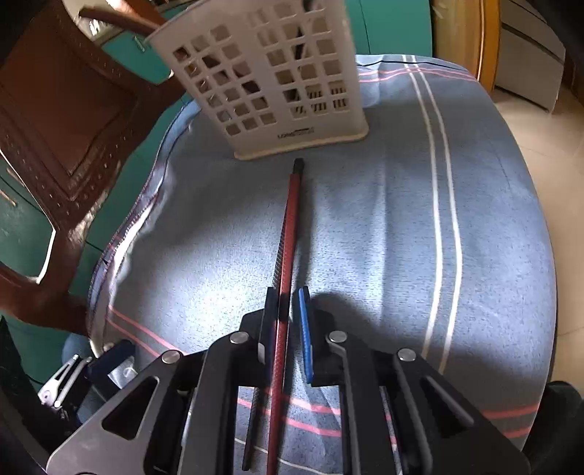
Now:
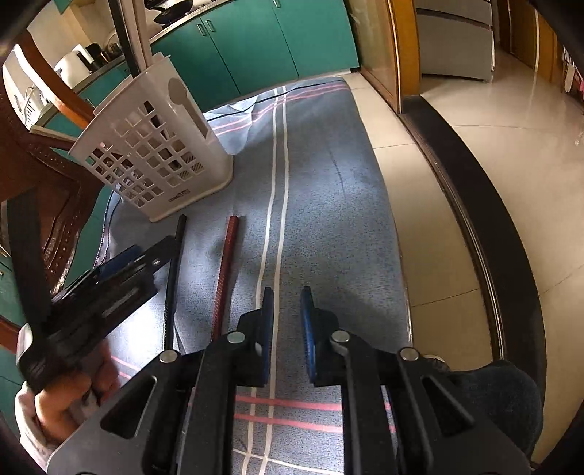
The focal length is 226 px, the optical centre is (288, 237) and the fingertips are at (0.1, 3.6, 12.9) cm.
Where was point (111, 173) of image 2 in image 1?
[207, 78]
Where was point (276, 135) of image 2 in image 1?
[422, 102]
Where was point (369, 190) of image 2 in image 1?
[533, 198]
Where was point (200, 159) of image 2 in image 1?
[349, 95]
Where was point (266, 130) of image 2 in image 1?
[407, 94]
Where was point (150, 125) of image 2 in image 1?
[307, 27]
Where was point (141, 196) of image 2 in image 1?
[240, 121]
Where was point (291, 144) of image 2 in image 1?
[445, 118]
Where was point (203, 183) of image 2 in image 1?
[336, 126]
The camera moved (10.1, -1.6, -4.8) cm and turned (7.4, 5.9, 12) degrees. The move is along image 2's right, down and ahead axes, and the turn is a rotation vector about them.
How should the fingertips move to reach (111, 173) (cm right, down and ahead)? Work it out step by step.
Match in image 1: (207, 78)
Lens distortion: too large to triangulate
Depth ≈ 18.7 cm
Right of the camera ≈ -20.0 cm
Down from the camera ≈ -7.2 cm
Offset = (right, down, depth) - fingertips = (-20.0, -7.2, 18.7) - (0.1, 3.6, 12.9) = (-20.1, -10.8, 5.8) cm
Between the fingers? no
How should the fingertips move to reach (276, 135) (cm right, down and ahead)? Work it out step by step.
Match in image 1: (422, 102)
Lens distortion: too large to triangulate
Depth ≈ 24.1 cm
Right of the camera ≈ -1.5 cm
Down from the camera ≈ -11.8 cm
Offset = (right, down, depth) - fingertips = (-1.5, -11.8, 24.1) - (0.1, 3.6, 12.9) = (-1.6, -15.4, 11.2) cm
Between the fingers? no
